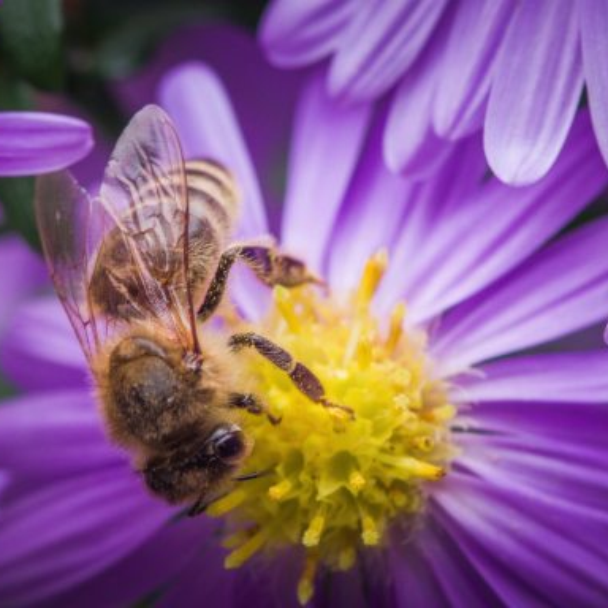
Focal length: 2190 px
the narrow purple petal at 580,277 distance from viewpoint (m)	0.079
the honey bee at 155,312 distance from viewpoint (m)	0.077
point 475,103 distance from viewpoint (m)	0.076
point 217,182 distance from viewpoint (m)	0.080
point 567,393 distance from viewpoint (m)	0.078
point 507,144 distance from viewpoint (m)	0.074
